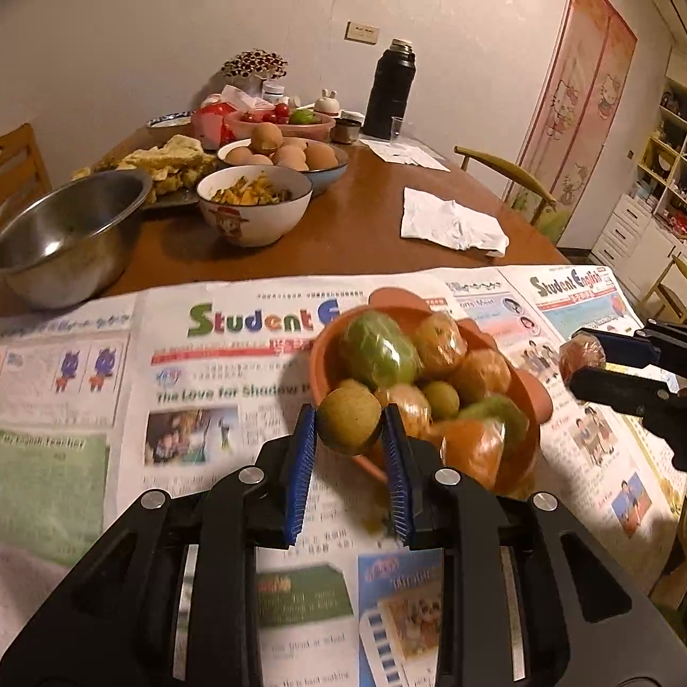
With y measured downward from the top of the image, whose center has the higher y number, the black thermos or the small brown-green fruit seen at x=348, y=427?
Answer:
the small brown-green fruit
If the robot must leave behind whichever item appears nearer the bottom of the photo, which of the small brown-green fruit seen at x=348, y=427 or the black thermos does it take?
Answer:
the black thermos
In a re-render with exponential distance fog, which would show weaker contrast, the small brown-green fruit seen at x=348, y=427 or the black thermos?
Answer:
the black thermos
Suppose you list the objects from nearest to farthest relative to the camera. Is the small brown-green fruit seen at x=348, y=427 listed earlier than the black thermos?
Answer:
yes
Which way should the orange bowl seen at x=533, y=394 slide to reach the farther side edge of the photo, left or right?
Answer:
left
